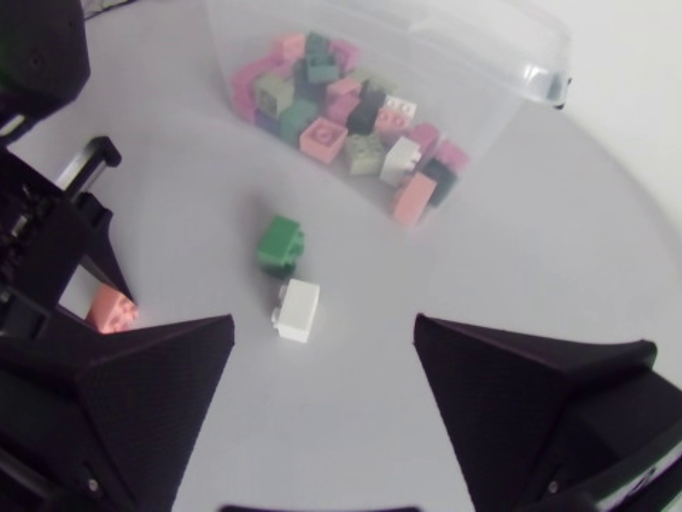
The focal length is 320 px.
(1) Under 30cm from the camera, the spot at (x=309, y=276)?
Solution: yep
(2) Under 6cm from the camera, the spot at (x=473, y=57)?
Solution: nope
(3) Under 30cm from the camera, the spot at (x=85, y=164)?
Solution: yep
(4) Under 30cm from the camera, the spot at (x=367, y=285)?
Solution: yep
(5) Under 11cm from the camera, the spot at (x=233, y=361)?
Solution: nope
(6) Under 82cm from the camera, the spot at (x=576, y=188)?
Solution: yep
